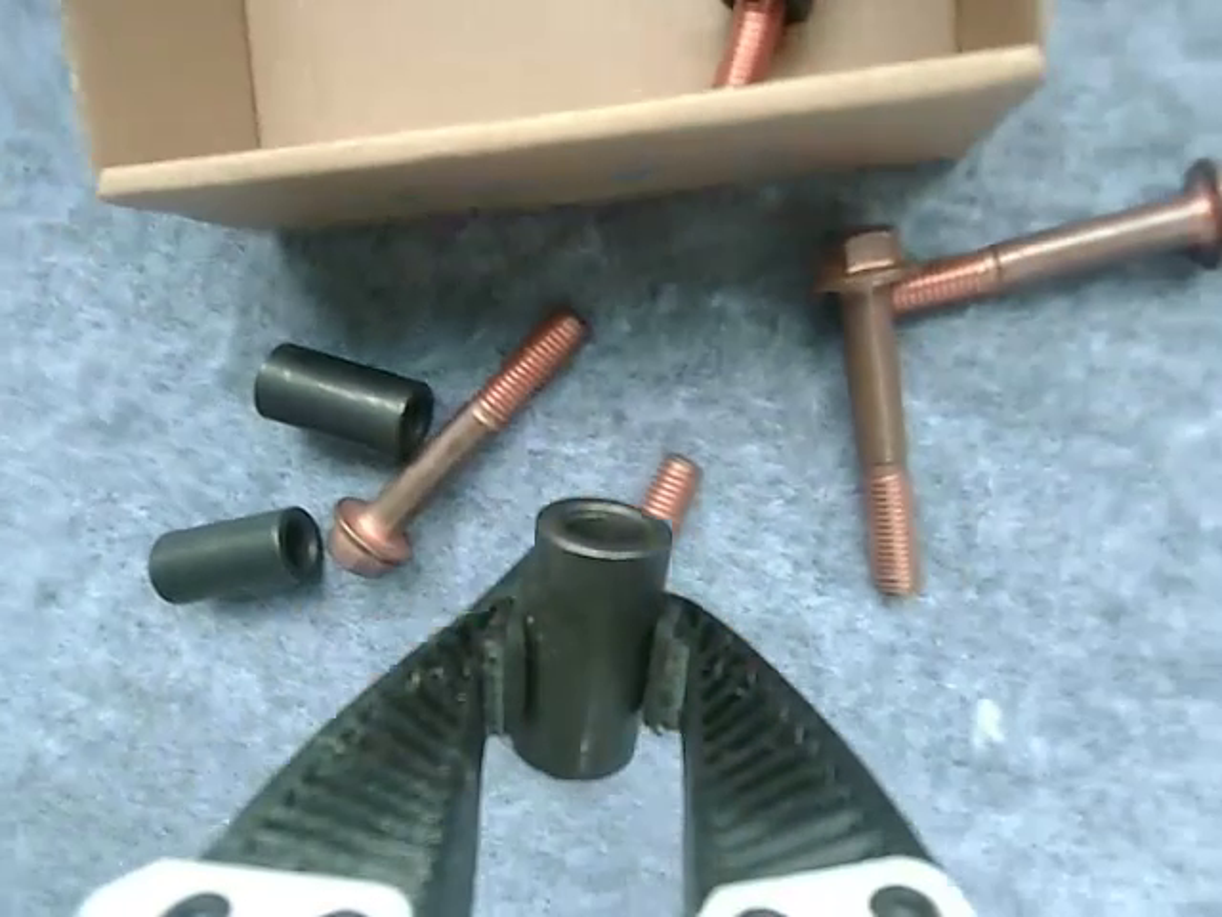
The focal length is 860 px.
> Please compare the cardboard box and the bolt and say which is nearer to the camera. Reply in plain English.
The cardboard box, by the look of it.
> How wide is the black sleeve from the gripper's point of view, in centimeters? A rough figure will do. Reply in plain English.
It measures about 2 centimetres.
